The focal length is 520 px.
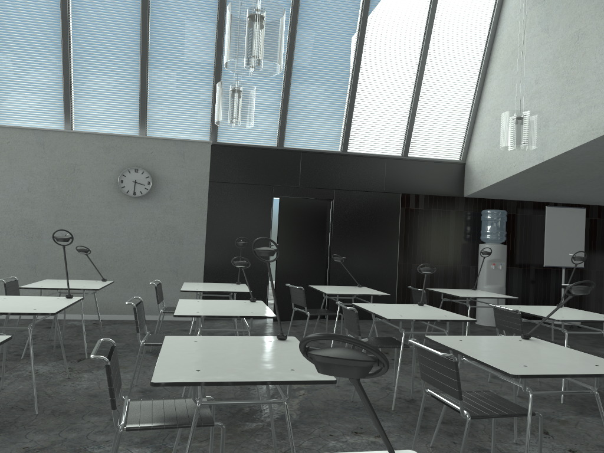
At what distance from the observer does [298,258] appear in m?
7.72

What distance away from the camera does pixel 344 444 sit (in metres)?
3.11

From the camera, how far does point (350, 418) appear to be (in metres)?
3.56

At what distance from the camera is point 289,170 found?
7.82 meters

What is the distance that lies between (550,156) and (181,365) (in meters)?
5.67

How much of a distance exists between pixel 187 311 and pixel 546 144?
4980mm

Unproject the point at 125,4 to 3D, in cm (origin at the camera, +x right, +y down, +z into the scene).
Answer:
(-233, -294, 693)

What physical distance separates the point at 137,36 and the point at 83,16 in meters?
0.70

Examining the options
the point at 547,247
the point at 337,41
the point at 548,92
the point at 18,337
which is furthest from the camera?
the point at 547,247

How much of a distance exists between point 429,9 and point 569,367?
642cm

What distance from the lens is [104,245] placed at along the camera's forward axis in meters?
7.08

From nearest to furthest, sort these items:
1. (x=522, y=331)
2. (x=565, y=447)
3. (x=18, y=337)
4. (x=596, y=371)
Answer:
(x=596, y=371) → (x=565, y=447) → (x=522, y=331) → (x=18, y=337)

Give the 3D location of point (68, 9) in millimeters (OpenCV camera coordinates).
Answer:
(-3027, -2820, 6787)

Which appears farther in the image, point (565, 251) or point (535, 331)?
point (565, 251)

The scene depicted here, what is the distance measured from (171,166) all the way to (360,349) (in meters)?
3.62

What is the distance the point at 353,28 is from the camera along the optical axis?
24.5ft

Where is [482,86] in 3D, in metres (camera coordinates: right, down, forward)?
(2.78, -2.15, 8.04)

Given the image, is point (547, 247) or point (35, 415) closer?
point (35, 415)

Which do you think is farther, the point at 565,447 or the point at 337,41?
the point at 337,41

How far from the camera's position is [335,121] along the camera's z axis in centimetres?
788

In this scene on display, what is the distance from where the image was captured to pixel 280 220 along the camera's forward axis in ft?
24.8

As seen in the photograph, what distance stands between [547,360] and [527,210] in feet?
21.6

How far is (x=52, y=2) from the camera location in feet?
22.1
